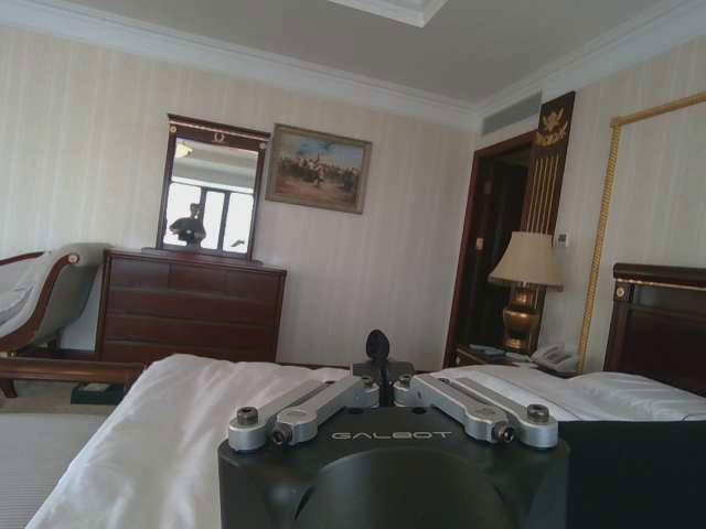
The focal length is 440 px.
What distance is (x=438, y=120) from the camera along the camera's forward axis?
3783 millimetres

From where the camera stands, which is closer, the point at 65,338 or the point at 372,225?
the point at 65,338

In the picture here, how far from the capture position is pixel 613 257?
91.09 inches

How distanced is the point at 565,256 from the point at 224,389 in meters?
2.224

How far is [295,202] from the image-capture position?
11.504 feet

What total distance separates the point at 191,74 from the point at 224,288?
1.647m

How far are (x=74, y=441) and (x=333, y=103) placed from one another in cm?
303.0

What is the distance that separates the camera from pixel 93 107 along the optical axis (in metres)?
3.075

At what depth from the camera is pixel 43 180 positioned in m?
3.031

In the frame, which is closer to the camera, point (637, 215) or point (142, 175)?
point (637, 215)

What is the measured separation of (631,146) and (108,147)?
3359 mm

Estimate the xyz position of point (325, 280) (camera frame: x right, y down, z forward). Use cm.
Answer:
(-24.1, 8.6, 363.7)

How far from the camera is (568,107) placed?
2.755 meters

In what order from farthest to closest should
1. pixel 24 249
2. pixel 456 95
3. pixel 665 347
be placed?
pixel 456 95 > pixel 24 249 > pixel 665 347

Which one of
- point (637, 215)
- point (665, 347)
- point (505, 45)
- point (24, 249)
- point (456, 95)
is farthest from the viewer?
point (456, 95)

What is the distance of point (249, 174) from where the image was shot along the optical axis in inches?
132.44

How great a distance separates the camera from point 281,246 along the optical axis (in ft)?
11.543

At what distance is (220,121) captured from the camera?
331.0 cm

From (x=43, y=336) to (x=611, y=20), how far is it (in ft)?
12.086

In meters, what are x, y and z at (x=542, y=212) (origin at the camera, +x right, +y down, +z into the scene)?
(1.246, -0.387, 2.887)

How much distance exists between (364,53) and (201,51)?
1218mm

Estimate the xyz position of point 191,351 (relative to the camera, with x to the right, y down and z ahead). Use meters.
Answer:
(-1.094, 0.542, 2.906)

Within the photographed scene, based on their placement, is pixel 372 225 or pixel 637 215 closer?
pixel 637 215
